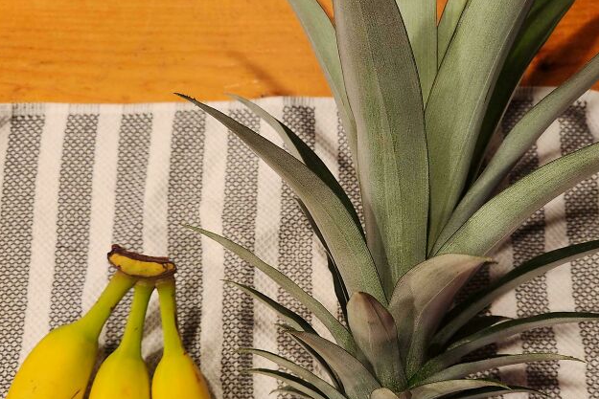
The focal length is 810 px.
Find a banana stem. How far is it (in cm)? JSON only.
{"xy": [169, 315], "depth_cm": 41.0}
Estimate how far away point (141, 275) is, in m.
0.402
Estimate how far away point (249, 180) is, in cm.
46.3
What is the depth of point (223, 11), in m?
0.488
